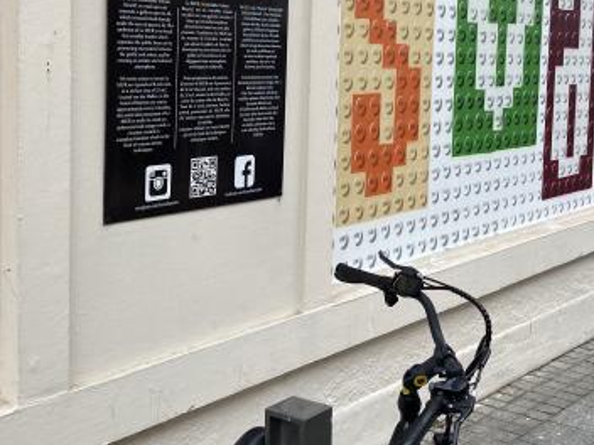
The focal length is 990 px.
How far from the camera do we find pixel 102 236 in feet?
10.4

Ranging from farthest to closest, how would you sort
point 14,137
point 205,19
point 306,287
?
point 306,287 → point 205,19 → point 14,137

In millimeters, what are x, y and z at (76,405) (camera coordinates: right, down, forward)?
(-680, 561, 3097)

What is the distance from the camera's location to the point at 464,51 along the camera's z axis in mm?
5128

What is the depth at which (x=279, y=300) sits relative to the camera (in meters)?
3.98

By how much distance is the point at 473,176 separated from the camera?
5364 millimetres

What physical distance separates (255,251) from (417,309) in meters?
1.19

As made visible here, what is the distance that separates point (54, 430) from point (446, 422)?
3.93ft

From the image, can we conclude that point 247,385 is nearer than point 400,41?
Yes

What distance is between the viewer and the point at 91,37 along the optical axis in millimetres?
3015

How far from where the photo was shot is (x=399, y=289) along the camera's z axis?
2562 millimetres

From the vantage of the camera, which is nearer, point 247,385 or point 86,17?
point 86,17

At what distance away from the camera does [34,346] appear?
2.95 metres

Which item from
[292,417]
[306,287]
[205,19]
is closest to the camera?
[292,417]

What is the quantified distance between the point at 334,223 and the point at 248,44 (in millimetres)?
1075

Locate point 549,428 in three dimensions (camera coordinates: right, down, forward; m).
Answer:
(1.26, 1.03, 5.03)

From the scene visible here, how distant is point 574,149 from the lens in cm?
640

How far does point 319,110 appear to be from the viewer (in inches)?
157

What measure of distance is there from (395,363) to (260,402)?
1.00 m

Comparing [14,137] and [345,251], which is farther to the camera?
[345,251]

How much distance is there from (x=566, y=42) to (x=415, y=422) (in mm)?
4169

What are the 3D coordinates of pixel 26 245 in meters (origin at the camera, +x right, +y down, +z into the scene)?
(-0.79, 0.06, 2.88)

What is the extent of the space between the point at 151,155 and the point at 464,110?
2.39m
